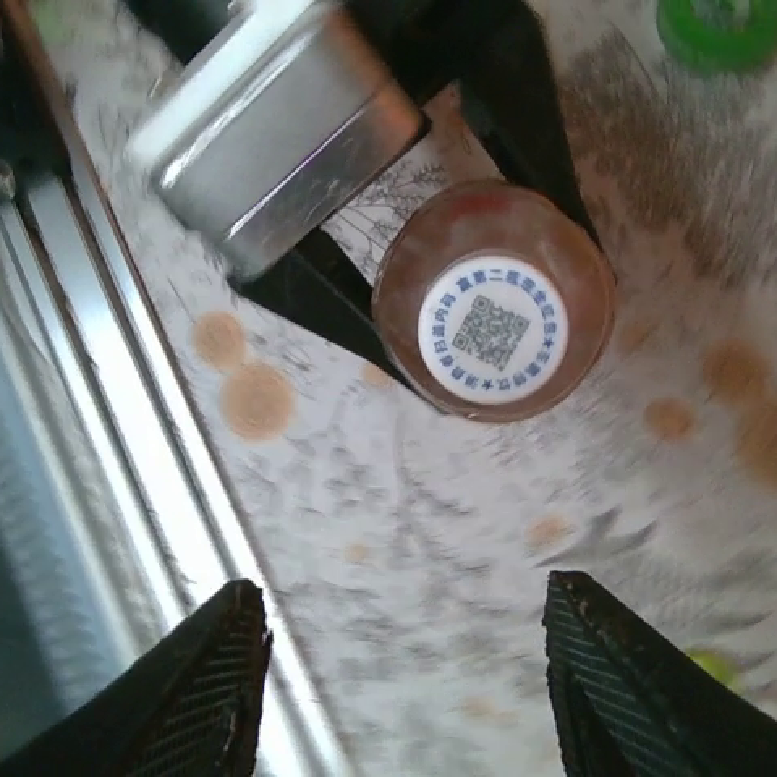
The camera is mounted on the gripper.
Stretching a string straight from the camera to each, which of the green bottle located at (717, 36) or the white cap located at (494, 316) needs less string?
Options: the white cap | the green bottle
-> the white cap
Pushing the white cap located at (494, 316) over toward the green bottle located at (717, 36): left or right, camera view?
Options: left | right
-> right
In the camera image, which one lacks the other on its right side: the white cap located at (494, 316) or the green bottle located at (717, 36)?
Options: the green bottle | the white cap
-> the green bottle
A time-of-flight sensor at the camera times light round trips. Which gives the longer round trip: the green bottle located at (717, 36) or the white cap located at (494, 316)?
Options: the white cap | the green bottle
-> the green bottle
